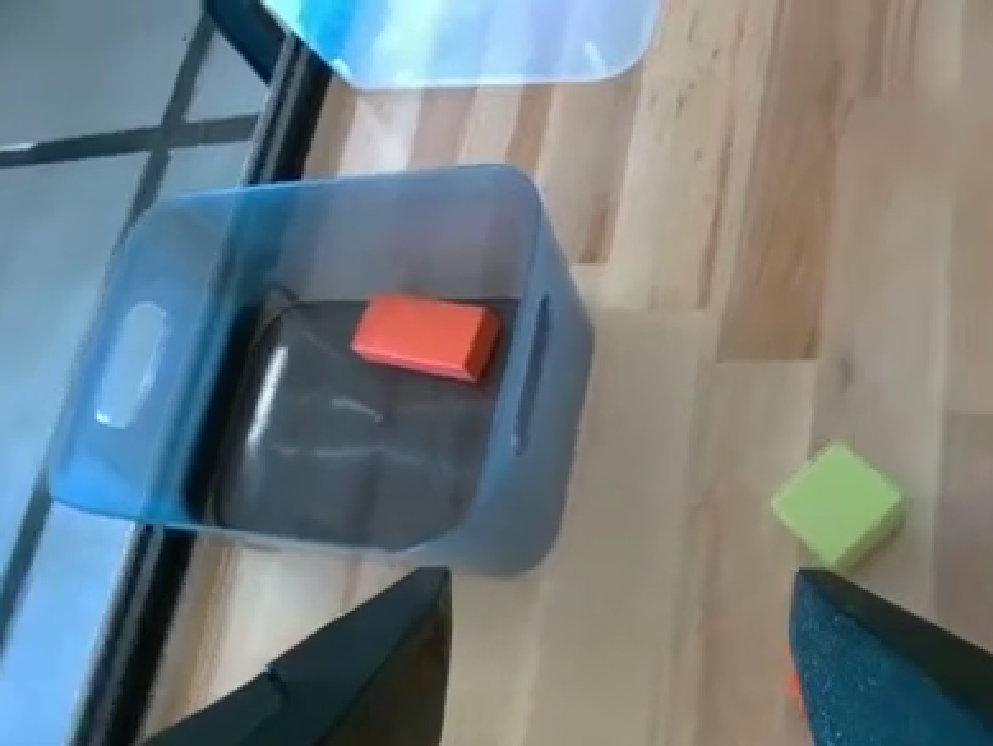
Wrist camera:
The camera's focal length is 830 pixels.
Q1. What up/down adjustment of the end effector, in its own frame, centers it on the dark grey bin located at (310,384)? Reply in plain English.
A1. The up/down move of the end effector in its own frame that lines it up with the dark grey bin located at (310,384) is 1.7 inches down.

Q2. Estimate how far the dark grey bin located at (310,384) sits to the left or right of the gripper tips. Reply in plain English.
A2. Measured sideways from the fingers, the position of the dark grey bin located at (310,384) is 5.1 inches to the left.

